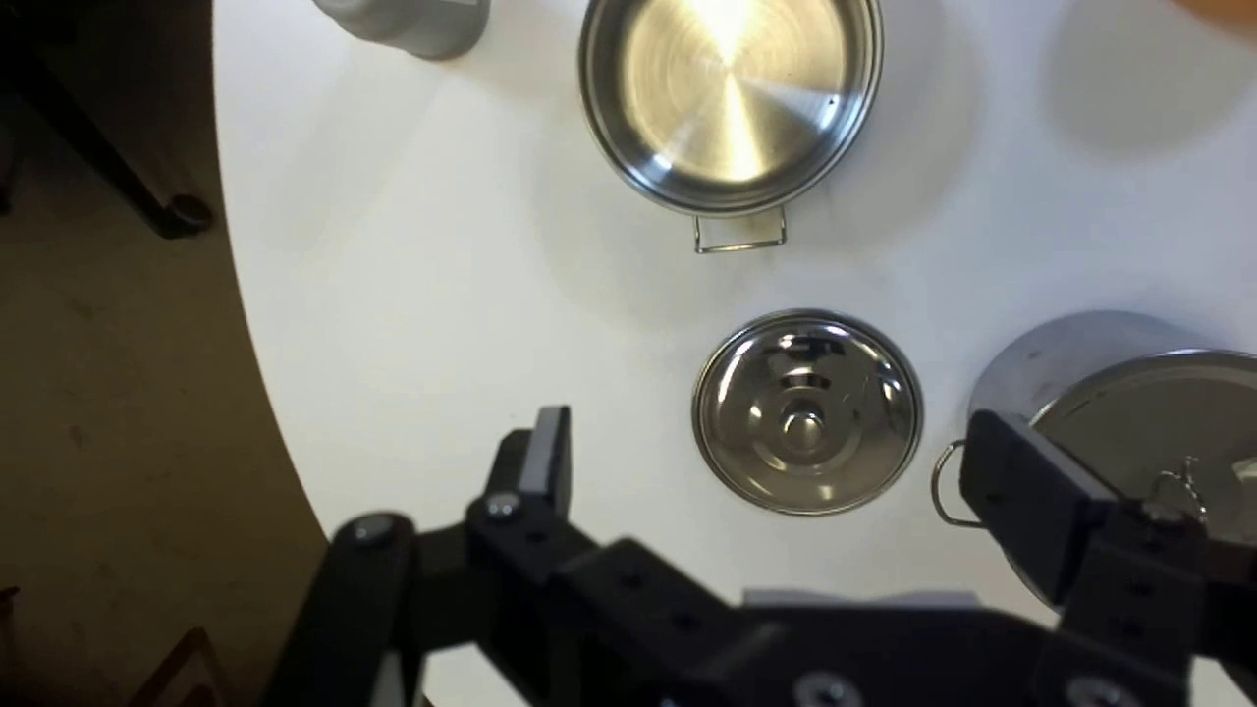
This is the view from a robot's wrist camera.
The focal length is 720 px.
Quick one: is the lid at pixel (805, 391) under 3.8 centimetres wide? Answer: No
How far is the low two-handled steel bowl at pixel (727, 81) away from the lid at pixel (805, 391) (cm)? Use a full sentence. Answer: The segment joining the low two-handled steel bowl at pixel (727, 81) and the lid at pixel (805, 391) has a length of 12.5 centimetres.
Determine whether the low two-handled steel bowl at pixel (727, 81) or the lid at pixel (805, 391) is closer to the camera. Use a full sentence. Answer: Of the low two-handled steel bowl at pixel (727, 81) and the lid at pixel (805, 391), the camera is closer to the low two-handled steel bowl.
